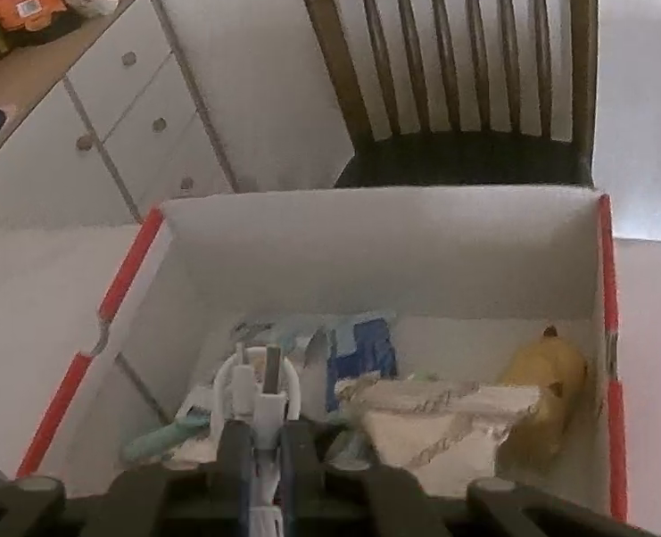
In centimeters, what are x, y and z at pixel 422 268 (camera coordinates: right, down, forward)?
(5.7, 0.0, 41.1)

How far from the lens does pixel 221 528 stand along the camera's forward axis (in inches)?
3.44

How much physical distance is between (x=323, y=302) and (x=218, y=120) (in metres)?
0.927

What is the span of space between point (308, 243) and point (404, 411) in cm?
14.7

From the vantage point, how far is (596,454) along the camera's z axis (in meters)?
0.302

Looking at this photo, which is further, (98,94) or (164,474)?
(98,94)

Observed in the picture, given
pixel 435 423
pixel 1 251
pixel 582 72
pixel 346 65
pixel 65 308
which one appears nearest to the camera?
pixel 435 423

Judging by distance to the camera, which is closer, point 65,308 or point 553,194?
point 553,194

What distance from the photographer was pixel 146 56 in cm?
106.8

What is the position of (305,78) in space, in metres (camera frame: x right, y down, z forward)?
(-0.042, -0.346, 1.183)

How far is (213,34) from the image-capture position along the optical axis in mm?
1147

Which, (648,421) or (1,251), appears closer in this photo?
(648,421)

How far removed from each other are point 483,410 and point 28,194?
71.8 cm

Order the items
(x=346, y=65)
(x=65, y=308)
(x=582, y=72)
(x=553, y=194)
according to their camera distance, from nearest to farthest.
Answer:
(x=553, y=194) < (x=65, y=308) < (x=582, y=72) < (x=346, y=65)

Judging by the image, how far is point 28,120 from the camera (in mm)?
808

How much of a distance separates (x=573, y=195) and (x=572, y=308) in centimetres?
9.2

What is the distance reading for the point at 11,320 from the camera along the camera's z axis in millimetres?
546

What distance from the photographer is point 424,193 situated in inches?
14.55

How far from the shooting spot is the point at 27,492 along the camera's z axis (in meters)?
0.080

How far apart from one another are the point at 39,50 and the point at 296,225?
762mm

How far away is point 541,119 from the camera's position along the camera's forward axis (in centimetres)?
105.2

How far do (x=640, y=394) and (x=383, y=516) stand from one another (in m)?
0.344

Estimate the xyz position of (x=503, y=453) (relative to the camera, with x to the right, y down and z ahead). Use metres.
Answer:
(0.095, 0.099, 0.343)
